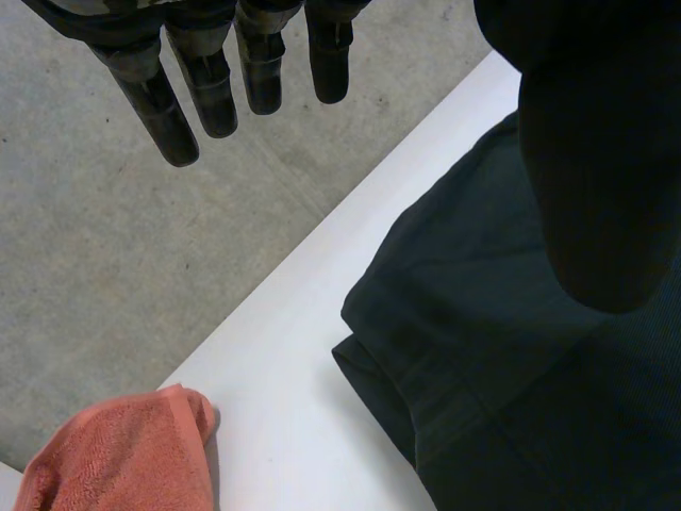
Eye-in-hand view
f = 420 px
Need the farther of the point at 112,366 and the point at 326,470 from the camera.

the point at 112,366

Which is further into the scene, the point at 405,460 or the point at 222,266?

the point at 222,266

In terms of distance from the camera, does the point at 172,377 exceed the point at 281,391?

yep

How long would a straight line from the point at 405,460 to the point at 112,366 be (mm)? A rough figure will do. Write numbers in words.

five hundred forty-two millimetres

How far into the scene is the point at 94,118, counting from the camera (mm)? A rough figure will do. Write numbers in words.

five hundred sixty-three millimetres

how far between the point at 281,391 and the point at 94,118
Measure in mm. A rough figure will do. Write numbers in words.

four hundred sixty-three millimetres

